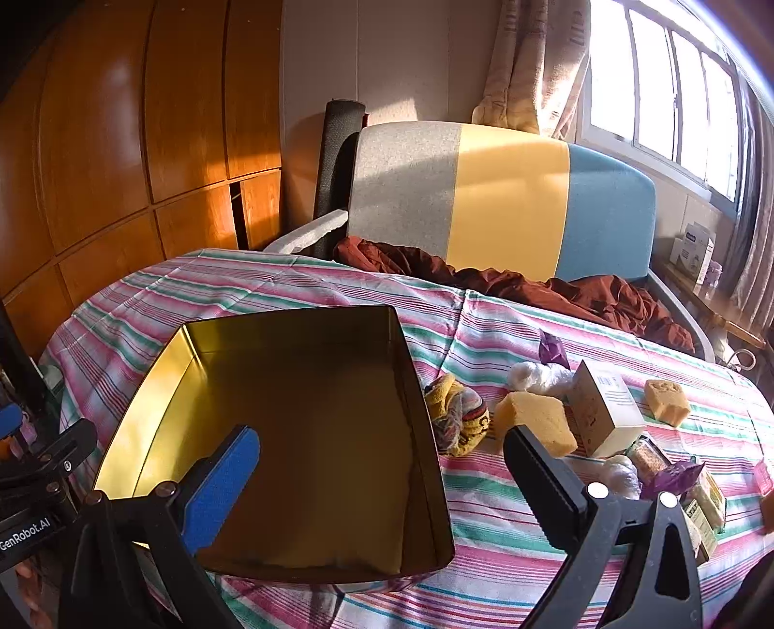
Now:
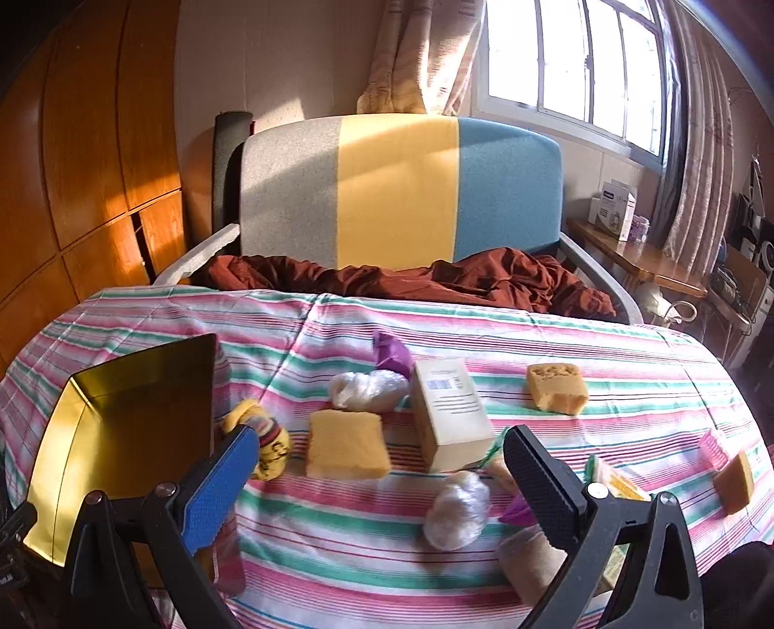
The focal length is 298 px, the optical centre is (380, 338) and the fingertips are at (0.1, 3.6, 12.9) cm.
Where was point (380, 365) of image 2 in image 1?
[553, 359]
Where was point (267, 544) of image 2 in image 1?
[461, 520]
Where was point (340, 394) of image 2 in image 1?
[525, 380]
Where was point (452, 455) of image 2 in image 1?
[618, 439]
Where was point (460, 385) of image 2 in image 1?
[617, 384]
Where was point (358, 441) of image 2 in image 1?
[552, 421]
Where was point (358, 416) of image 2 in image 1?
[548, 400]
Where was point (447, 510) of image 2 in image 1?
[616, 483]
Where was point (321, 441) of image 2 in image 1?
[525, 418]
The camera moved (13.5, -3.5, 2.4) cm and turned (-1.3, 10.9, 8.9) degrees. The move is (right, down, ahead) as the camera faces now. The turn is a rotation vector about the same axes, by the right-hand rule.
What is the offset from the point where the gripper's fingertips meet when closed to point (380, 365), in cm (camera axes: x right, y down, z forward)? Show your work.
Same point in image 1: (553, 359)
Lens distortion: too large to triangulate
Estimated depth: about 29.7 cm
Right of the camera = (x - centre x) * depth / focal length = (380 - 380) * 29.7 / 298 = 0.0 cm
Down from the camera = (y - centre y) * depth / focal length = (365 - 338) * 29.7 / 298 = 2.7 cm
Offset = (right, down, depth) - fingertips = (0.0, 2.7, 29.7) - (0.1, 3.6, 12.9) = (-0.1, -0.9, 16.8) cm
Would the fingertips close on that exact spot? no
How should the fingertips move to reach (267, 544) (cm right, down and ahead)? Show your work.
Same point in image 1: (461, 520)
Lens distortion: too large to triangulate
Estimated depth: about 18.0 cm
Right of the camera: about -8.9 cm
Down from the camera: about 16.2 cm
Offset = (right, down, depth) - fingertips = (-8.9, 16.2, 18.0) - (0.1, 3.6, 12.9) = (-9.0, 12.6, 5.1) cm
Would the fingertips close on that exact spot? no
